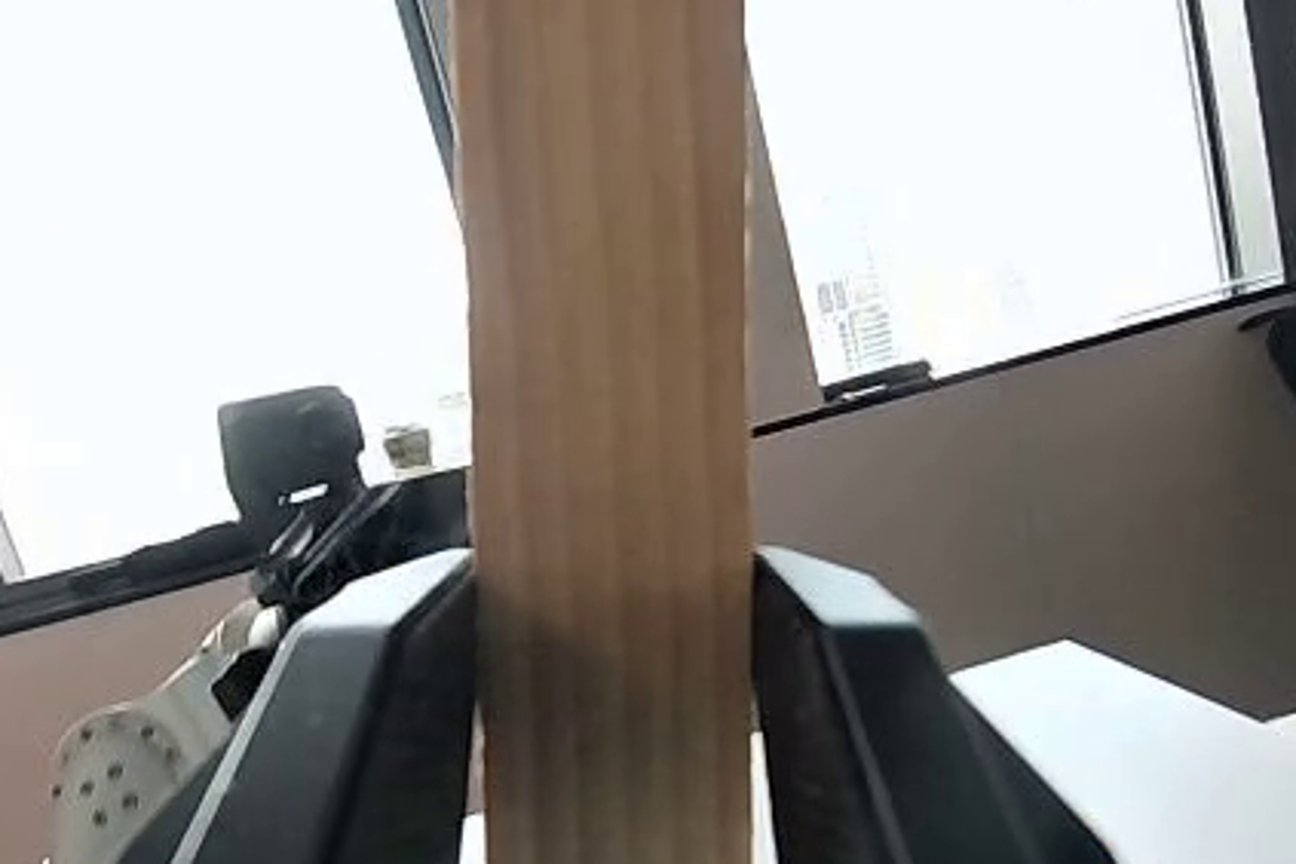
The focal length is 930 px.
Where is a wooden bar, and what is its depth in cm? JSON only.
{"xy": [598, 191], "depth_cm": 9.4}
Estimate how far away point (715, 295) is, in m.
0.095
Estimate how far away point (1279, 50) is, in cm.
160.6
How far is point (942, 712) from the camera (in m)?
0.066
